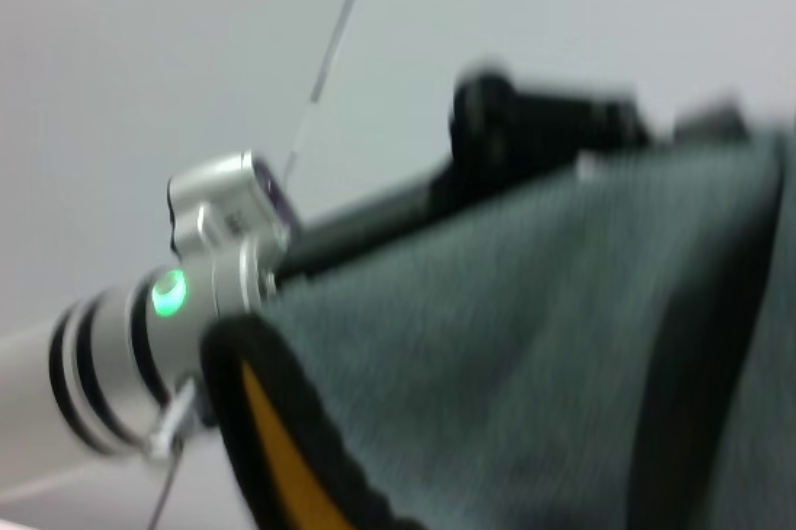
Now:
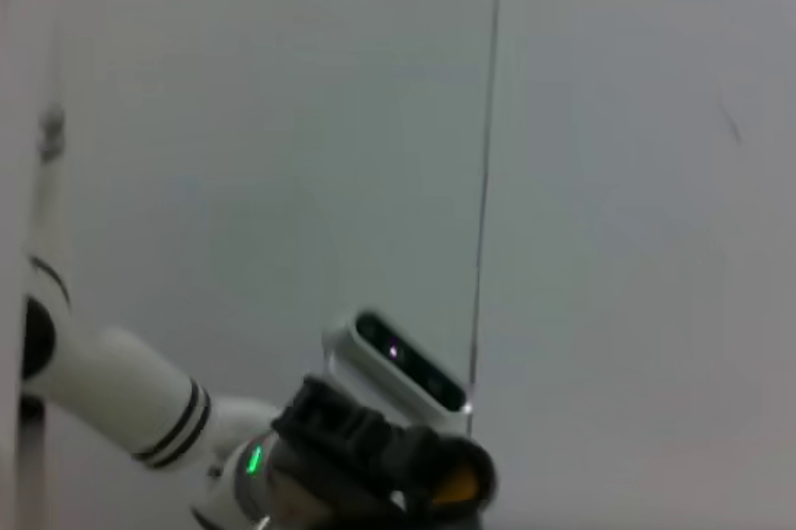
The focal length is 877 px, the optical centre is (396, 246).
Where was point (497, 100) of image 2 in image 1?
out of view
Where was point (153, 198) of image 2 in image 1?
out of view
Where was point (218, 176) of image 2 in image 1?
out of view
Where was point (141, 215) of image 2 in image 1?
out of view
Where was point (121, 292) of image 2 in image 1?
out of view
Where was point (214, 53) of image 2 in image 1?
out of view
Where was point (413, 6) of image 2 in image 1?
out of view
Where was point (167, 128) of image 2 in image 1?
out of view
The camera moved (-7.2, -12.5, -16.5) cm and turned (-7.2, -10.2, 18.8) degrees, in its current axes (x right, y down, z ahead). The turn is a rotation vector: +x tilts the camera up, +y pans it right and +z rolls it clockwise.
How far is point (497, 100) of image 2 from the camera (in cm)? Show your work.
In image 1: out of view, so can't triangulate
Estimated depth: about 76.4 cm
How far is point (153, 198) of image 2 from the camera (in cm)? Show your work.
In image 1: out of view, so can't triangulate
Estimated depth: about 74.9 cm
